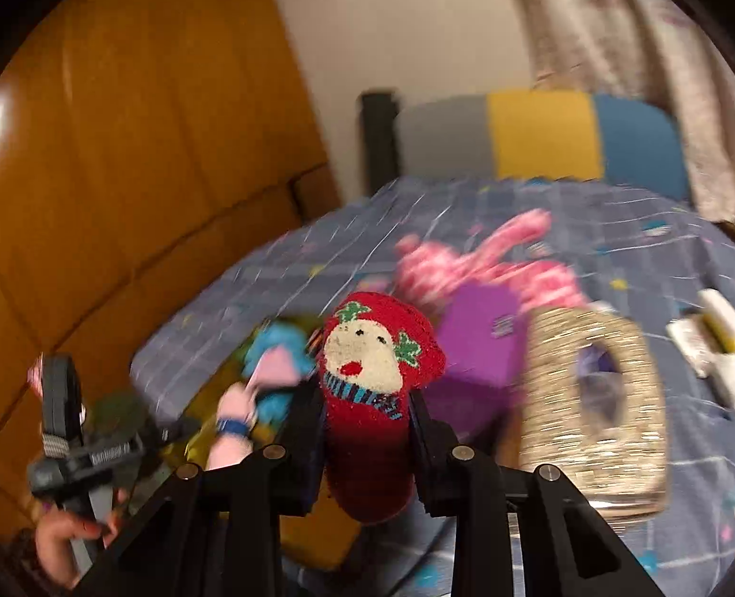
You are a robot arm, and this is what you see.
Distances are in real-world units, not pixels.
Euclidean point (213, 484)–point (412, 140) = 46.1 inches
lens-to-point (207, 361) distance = 18.5 inches
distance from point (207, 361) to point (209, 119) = 36.5 inches
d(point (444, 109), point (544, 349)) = 40.8 inches
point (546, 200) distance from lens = 24.9 inches
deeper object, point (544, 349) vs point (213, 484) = Point (544, 349)
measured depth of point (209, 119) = 32.9 inches
